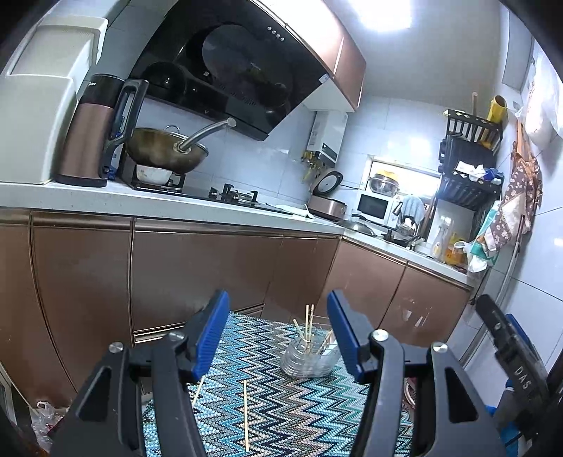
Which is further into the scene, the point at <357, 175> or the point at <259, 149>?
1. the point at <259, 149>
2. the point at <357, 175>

2.

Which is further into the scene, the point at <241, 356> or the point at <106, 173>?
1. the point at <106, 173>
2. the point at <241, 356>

2.

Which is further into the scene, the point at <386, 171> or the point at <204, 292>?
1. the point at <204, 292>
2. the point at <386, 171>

2.

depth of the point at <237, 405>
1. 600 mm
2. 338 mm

2.

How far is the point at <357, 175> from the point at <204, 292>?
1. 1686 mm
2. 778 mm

1.

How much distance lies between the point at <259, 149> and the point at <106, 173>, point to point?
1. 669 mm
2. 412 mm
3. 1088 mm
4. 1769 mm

3.

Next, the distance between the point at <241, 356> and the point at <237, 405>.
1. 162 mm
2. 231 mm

1.

